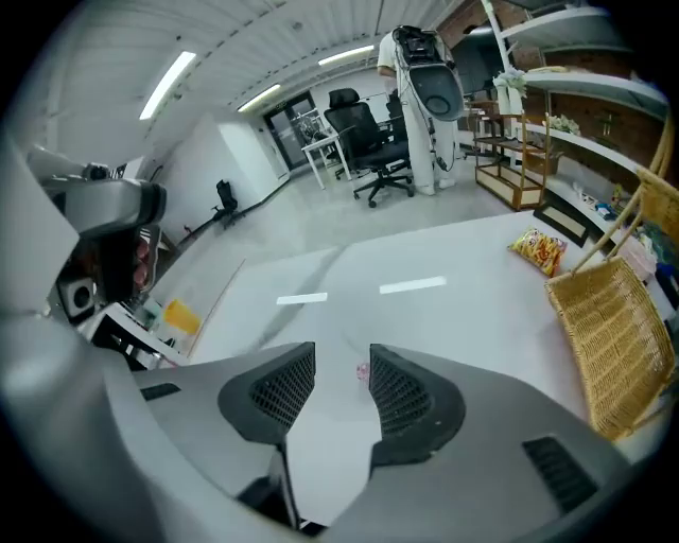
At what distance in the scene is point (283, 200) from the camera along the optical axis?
3.08 meters

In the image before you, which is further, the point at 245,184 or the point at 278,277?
the point at 245,184

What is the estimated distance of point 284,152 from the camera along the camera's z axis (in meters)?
4.94

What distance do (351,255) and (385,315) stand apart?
176 mm

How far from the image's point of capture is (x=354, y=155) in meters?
1.34

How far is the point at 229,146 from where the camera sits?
2.86 m

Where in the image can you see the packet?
(539, 251)

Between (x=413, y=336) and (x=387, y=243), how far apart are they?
22.0cm

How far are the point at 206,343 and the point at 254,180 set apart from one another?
453.8 centimetres

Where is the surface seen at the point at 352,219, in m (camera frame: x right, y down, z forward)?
(0.108, -0.429, 1.451)

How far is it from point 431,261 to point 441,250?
37 mm

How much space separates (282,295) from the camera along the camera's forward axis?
0.35 meters

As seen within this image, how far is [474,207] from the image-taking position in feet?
3.23

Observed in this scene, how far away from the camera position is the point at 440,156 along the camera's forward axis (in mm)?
1153

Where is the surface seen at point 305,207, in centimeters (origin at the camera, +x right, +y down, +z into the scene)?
(-52.2, -83.9, 221.6)

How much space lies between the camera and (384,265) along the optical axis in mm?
318

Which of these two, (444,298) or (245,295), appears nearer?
(444,298)

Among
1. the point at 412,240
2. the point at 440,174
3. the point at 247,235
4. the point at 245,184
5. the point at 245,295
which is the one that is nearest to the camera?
the point at 412,240
